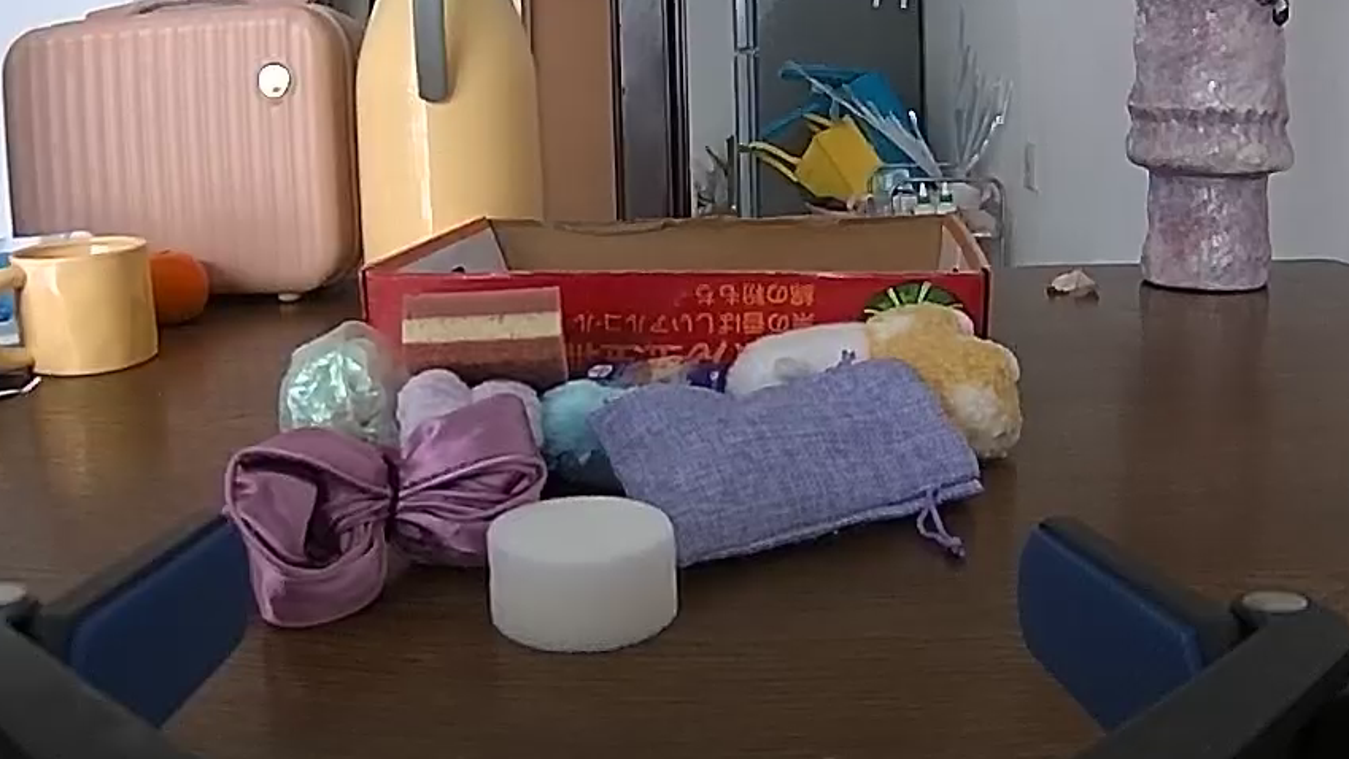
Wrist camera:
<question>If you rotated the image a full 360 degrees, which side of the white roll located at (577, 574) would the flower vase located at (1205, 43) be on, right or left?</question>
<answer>right</answer>
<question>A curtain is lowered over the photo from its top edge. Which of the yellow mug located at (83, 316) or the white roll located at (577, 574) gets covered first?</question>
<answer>the yellow mug</answer>
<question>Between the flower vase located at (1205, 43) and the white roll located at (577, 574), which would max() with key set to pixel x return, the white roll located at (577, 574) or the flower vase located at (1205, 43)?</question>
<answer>the flower vase</answer>
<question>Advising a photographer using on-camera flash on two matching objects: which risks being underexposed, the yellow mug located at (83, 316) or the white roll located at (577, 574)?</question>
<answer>the yellow mug</answer>
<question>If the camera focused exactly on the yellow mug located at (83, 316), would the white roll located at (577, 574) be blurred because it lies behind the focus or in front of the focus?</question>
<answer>in front of the focus</answer>
